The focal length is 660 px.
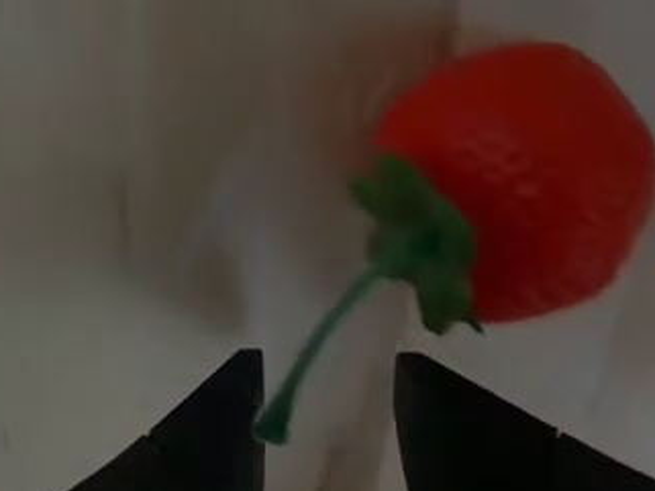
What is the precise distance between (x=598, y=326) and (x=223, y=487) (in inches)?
3.87

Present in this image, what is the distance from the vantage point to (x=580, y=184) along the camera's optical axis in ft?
0.269

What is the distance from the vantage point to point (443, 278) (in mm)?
85

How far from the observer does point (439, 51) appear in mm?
105

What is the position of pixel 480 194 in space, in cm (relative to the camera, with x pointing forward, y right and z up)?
(8.2, 1.8, 0.6)

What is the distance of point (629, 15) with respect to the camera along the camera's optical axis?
111 millimetres

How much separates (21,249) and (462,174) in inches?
2.65

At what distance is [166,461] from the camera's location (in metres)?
0.066

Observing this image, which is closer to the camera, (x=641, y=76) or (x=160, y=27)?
(x=160, y=27)

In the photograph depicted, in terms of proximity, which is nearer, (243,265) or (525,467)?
(525,467)

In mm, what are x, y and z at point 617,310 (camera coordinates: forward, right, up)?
(138, 58, -13)

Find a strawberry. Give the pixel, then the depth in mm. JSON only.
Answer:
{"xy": [525, 176], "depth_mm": 81}

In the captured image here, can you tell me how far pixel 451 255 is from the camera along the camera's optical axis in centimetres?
8.3

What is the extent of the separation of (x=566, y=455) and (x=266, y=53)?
67 mm

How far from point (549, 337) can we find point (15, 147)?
0.105 meters

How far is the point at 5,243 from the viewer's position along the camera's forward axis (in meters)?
0.099

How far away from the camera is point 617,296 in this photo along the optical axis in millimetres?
136

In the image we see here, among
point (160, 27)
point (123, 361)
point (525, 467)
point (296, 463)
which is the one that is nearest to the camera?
point (525, 467)
